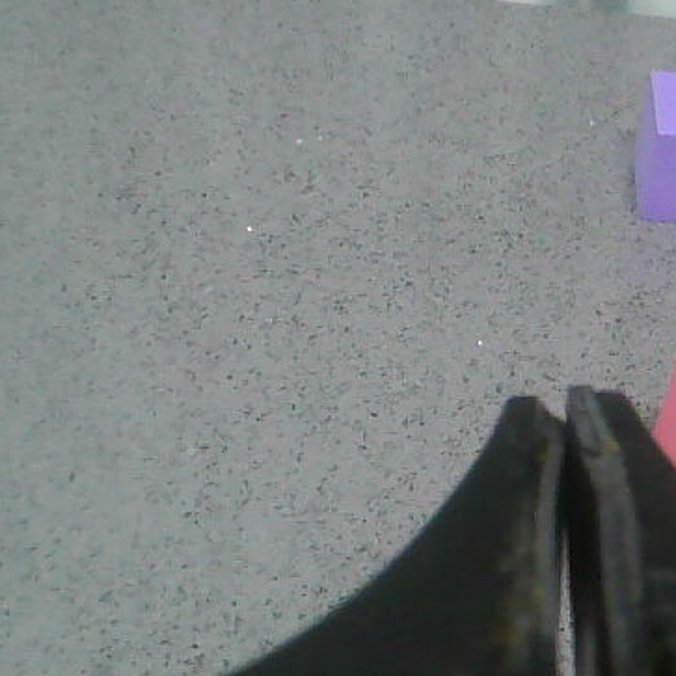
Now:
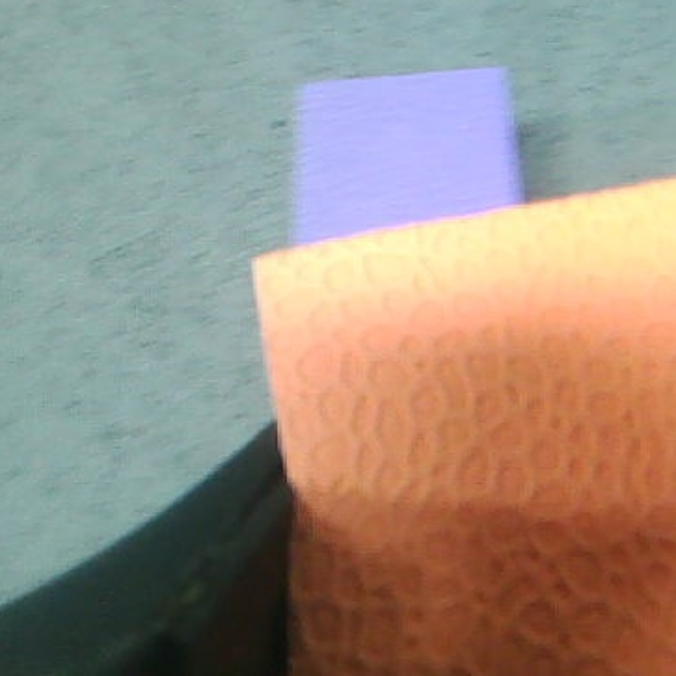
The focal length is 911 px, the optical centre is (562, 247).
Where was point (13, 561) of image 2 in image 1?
[454, 272]
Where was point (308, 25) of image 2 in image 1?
[589, 68]
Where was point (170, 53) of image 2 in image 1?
[509, 68]
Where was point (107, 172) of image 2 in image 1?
[480, 115]
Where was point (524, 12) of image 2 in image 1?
out of view
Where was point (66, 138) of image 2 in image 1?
[454, 97]
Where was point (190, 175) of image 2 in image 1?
[530, 125]
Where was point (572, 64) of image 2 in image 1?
out of view
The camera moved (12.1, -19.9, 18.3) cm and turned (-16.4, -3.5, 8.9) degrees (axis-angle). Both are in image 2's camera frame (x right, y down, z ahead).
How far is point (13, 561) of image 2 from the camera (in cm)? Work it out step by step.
Match in image 1: (454, 272)
Lens distortion: small
Without the rotation = (454, 272) rotated by (16.4, 3.5, -8.9) degrees = (492, 20)
Shift in y = 20 - 561 = -541 px
Pixels from centre = 20 - 247 = -227 px
Depth = (focal length * move down - pixels from centre * move ahead) / shift = (911 * (-19.9) - (-227) * 18.3) / (-541) = (-18128.9 - (-4154.1)) / (-541) = -13974.8 / (-541) = 25.8 cm
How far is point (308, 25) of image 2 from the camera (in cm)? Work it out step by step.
Match in image 1: (589, 68)
Lens distortion: small
Without the rotation = (589, 68) rotated by (16.4, 3.5, -8.9) degrees = (598, -235)
Shift in x = 598 - 308 = 290 px
Pixels from centre = 598 - 562 = 36 px
Depth = (focal length * move right - pixels from centre * move ahead) / shift = (911 * 12.1 - 36 * 18.3) / 290 = (11023.1 - 658.8) / 290 = 10364.3 / 290 = 35.7 cm
